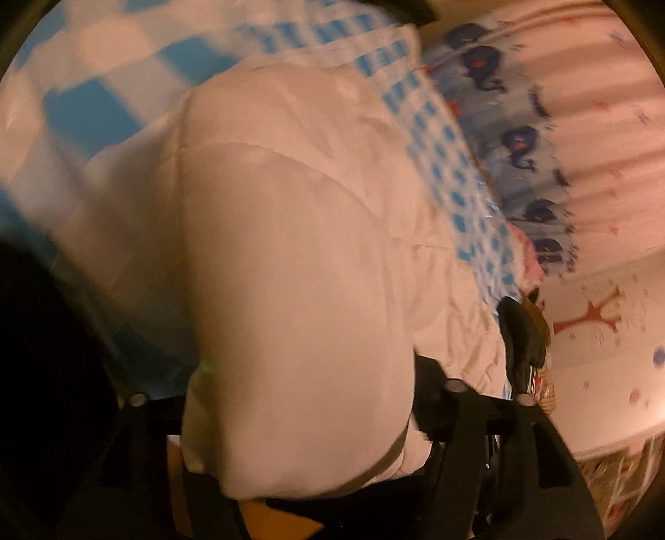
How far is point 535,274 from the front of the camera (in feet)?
4.128

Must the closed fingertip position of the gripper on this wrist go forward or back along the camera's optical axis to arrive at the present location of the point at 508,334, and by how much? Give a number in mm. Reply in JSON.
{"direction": "forward", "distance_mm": 589}

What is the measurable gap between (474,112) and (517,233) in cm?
78.5

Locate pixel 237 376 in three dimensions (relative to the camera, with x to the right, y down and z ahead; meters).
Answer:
(-0.022, 0.025, 0.054)

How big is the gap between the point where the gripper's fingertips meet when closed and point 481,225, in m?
0.887

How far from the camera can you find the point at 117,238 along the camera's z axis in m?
0.101

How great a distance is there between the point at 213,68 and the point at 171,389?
23.5cm

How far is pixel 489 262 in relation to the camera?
823 mm

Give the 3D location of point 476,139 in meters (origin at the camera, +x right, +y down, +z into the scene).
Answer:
(0.686, -0.617, 0.943)

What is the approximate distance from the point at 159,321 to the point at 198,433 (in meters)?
0.084

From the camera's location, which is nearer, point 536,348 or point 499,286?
point 536,348

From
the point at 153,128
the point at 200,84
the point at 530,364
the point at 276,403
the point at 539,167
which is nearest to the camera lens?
the point at 276,403

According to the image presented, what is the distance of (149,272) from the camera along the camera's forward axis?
10.9cm

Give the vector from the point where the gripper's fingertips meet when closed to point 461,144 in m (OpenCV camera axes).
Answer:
(0.474, -0.491, 0.621)

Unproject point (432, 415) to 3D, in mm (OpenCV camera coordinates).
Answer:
(35, 50, 73)

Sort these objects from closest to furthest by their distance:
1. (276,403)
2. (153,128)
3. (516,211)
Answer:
(276,403), (153,128), (516,211)

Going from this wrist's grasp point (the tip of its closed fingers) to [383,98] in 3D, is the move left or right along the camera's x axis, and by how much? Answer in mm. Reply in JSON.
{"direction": "right", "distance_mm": 121}

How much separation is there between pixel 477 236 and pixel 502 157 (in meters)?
0.530

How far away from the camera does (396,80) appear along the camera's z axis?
532 mm

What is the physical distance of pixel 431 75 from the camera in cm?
78.0

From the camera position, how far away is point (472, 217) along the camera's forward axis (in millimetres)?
729

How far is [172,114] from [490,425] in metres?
0.224

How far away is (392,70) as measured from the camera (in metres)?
0.509

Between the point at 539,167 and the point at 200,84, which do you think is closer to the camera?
the point at 200,84

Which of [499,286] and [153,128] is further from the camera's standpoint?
[499,286]

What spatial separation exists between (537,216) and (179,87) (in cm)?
160.0

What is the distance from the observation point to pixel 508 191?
3.498 ft
